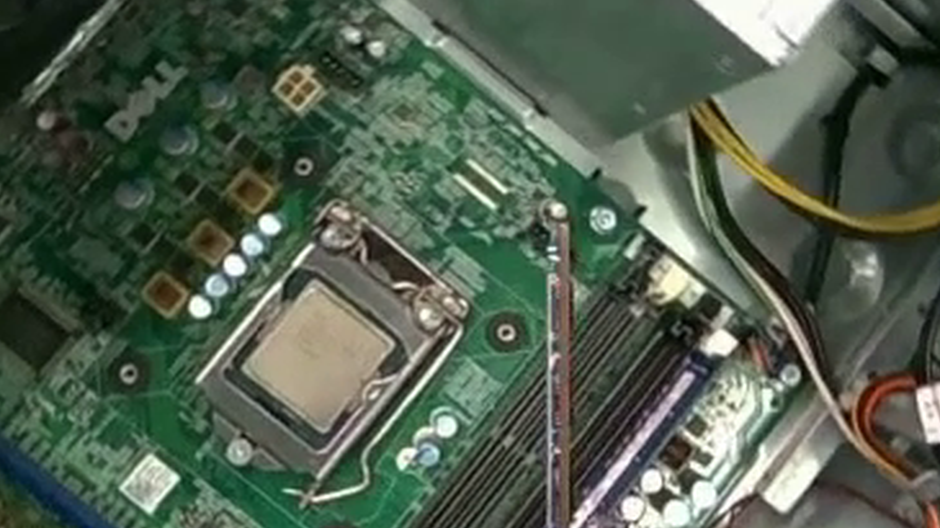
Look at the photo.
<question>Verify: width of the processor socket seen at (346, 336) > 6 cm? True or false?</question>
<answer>False</answer>
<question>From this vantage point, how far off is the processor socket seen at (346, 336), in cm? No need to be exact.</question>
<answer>The depth of the processor socket seen at (346, 336) is 28 cm.</answer>
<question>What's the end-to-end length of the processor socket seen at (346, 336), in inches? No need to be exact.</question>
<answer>Judging from the image, the processor socket seen at (346, 336) is about 3 in long.</answer>
